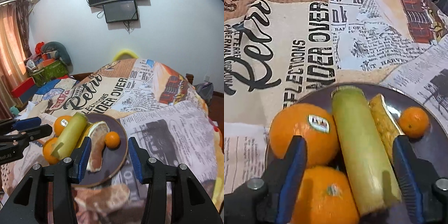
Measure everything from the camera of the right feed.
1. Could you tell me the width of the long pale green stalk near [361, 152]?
1.3 inches
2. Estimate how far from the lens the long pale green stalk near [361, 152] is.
6.3 inches
